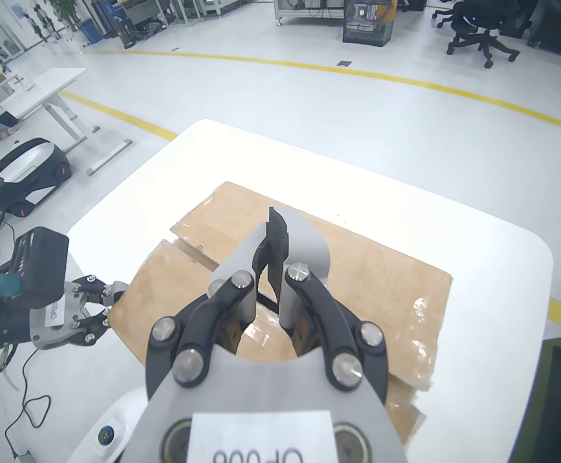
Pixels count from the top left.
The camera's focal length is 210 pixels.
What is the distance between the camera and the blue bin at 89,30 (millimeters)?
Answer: 3998 millimeters
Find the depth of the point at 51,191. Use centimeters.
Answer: 168.7 centimeters
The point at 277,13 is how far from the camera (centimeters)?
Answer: 281.3 centimeters
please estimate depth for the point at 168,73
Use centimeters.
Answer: 258.5 centimeters
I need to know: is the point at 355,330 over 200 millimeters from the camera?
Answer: Nope
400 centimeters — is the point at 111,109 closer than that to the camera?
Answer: Yep
